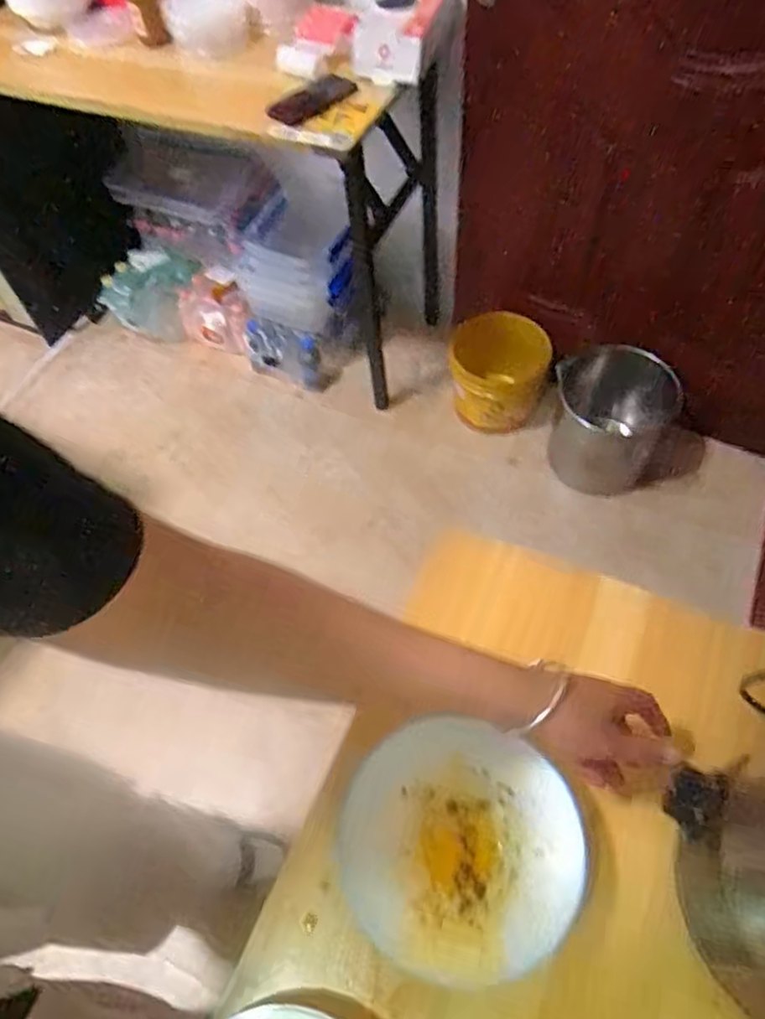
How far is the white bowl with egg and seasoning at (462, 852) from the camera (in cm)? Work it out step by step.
Edges: (460, 716), (460, 990)
True span ≈ 20.7 cm
Span in the image = 990 - 716 = 274 px
Focal length ≈ 660 px
Depth = focal length * true span / span in the image = 660 * 20.7 / 274 = 49.9 cm
